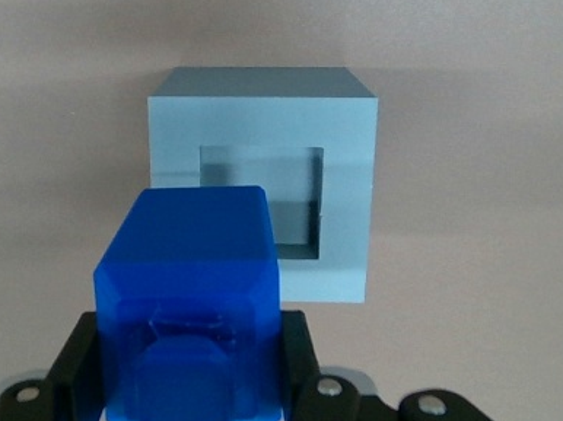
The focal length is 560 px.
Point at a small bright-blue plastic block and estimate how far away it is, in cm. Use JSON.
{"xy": [185, 277], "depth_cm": 13.7}
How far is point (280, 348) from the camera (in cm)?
13.2
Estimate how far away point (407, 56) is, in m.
0.292
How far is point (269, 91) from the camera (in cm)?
23.8
